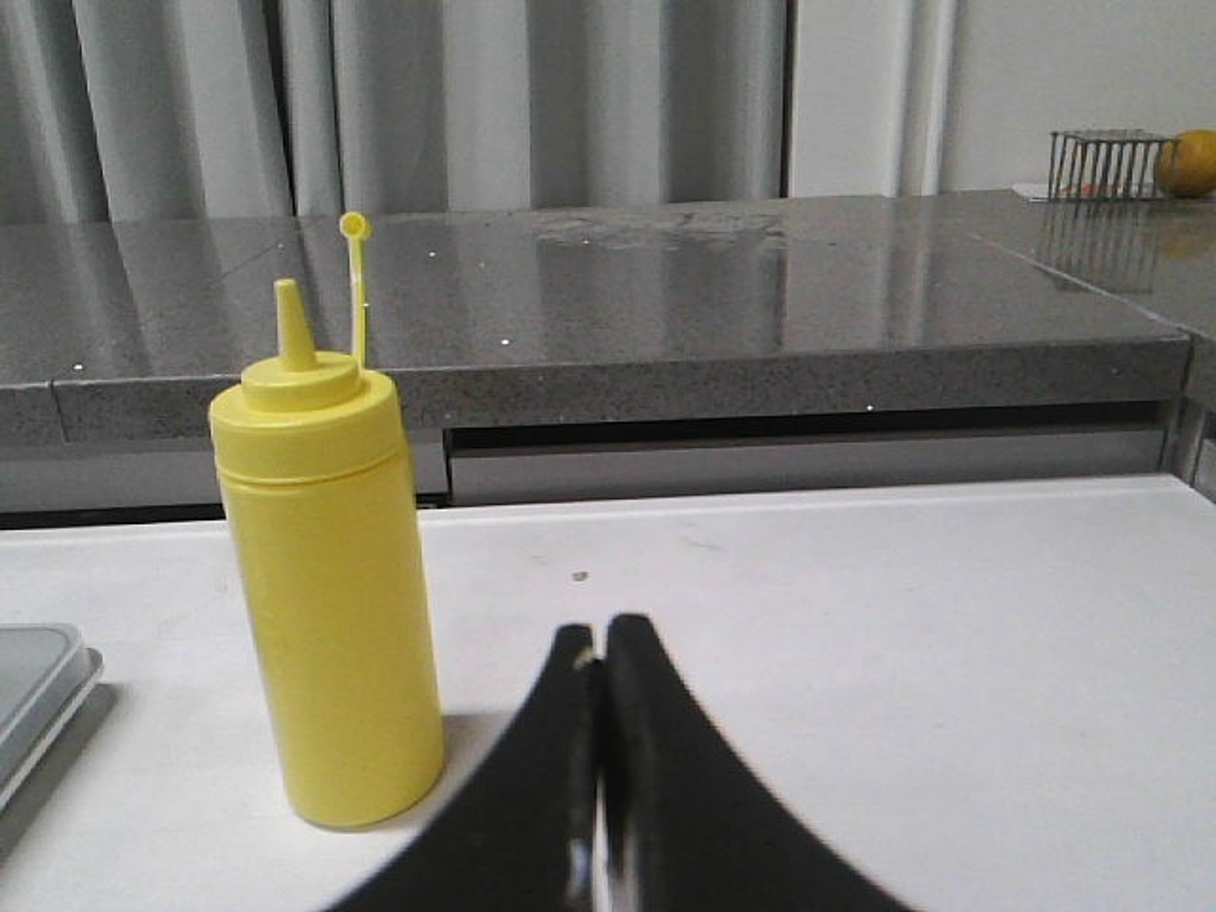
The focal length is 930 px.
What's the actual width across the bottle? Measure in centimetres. 6.0 cm
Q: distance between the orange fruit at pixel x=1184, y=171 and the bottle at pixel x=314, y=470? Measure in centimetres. 104.8 cm
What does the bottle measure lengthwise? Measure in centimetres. 20.0 cm
